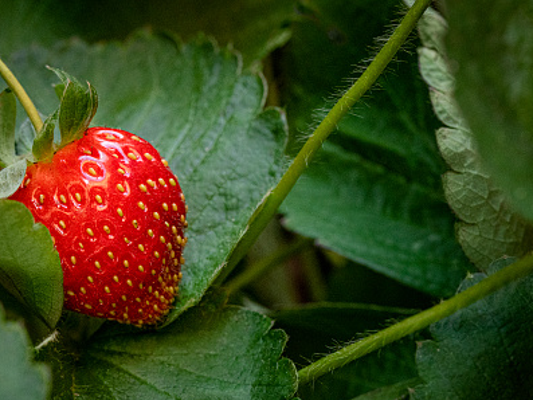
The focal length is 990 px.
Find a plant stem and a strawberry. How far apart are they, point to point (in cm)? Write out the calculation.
Plant stem: pixel (427, 314), depth ≈ 14.4 cm
Strawberry: pixel (97, 207), depth ≈ 14.5 cm
Difference across the image ≈ 5.1 cm
Depth difference = 14.5 − 14.4 = 0.1 cm
Total distance = √(difference across the image² + depth difference²) = √(5.1² + 0.1²) = 5.1 cm
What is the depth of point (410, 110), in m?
0.19
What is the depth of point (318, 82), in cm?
20.6
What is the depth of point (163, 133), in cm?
17.6
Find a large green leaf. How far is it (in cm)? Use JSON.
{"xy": [181, 130], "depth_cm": 17.4}
